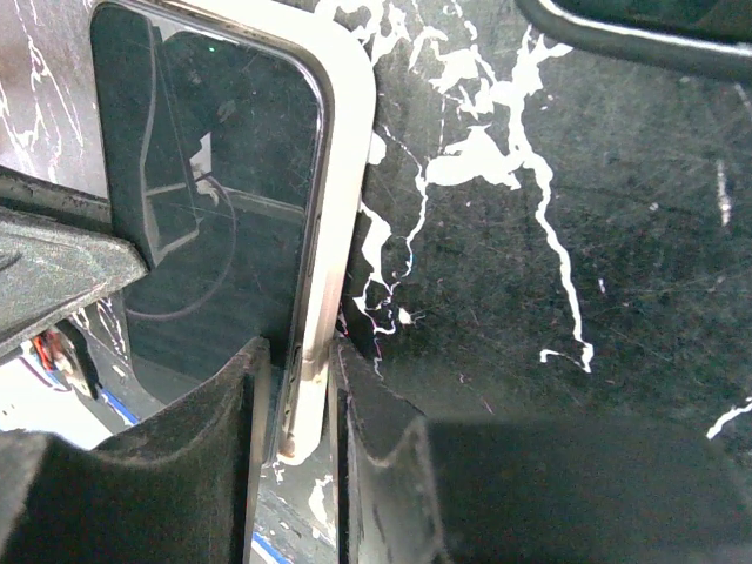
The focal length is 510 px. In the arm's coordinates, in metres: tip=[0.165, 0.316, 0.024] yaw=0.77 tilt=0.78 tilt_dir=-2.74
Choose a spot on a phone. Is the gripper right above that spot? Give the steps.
Phone: at (234, 85)
Spot straight below the gripper: (302, 343)
Error right in the image ≈ -0.018 m
Error up in the image ≈ 0.070 m
Image right, in the arm's axes = (cos(yaw), sin(yaw)) = (cos(0.77), sin(0.77)) = (0.718, 0.696)
Image up, in the arm's axes = (-sin(yaw), cos(yaw)) = (-0.696, 0.718)
Move = error right × image right + error up × image up = -0.018 × (0.718, 0.696) + 0.070 × (-0.696, 0.718) = (-0.062, 0.038) m
Target = tip + move = (0.165, 0.316) + (-0.062, 0.038) = (0.103, 0.354) m
Distance to move = √((-0.062)² + 0.038²) = 0.073 m
Lined up (within 0.02 m)? 0.073 ≥ 0.02, so no
